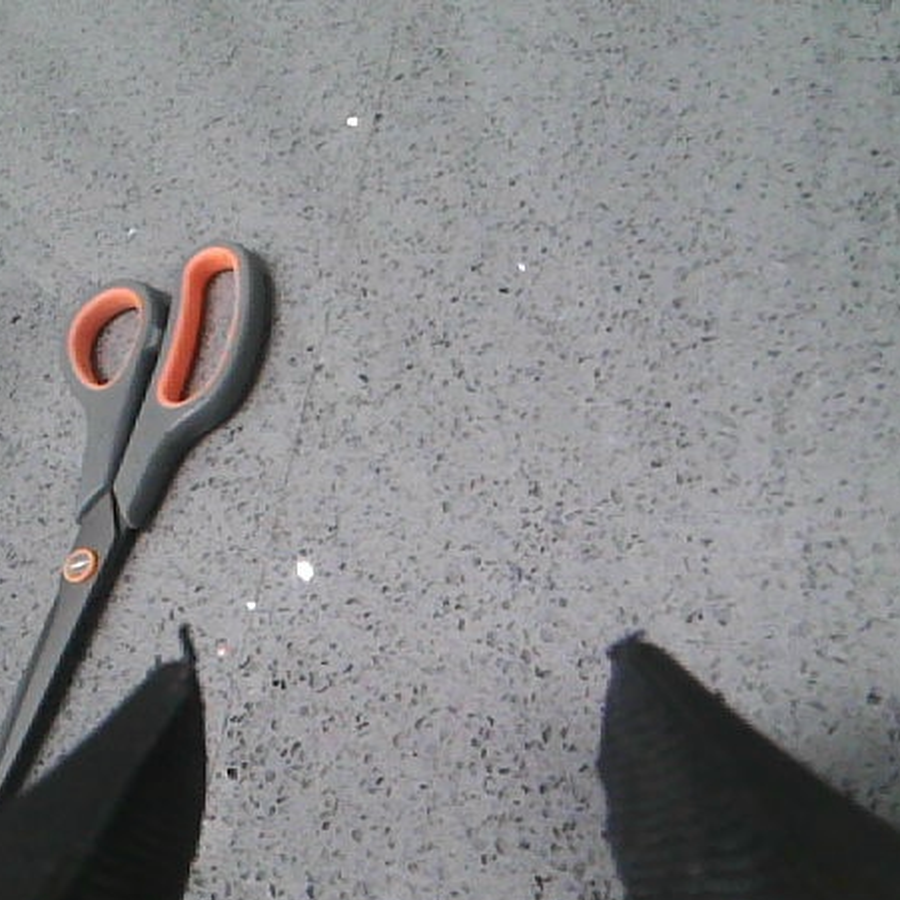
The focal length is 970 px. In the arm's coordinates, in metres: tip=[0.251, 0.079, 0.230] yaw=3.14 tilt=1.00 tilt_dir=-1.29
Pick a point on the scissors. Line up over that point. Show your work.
Scissors: at (146, 420)
Where the gripper would land: (635, 880)
Error right in the picture: about -0.127 m
Error up in the picture: about 0.143 m
Picture right, in the arm's axes = (cos(yaw), sin(yaw)) = (cos(3.14), sin(3.14)) = (-1.000, 0.002)
Picture up, in the arm's axes = (-sin(yaw), cos(yaw)) = (-0.002, -1.000)
Move = error right * picture right + error up * picture up = -0.127 * (-1.000, 0.002) + 0.143 * (-0.002, -1.000) = (0.127, -0.143) m
Target = tip + move = (0.251, 0.079) + (0.127, -0.143) = (0.378, -0.064) m
Distance to move = sqrt(0.127^2 + (-0.143)^2) = 0.191 m
Lined up already (within 0.02 m)? 0.191 >= 0.02, so no
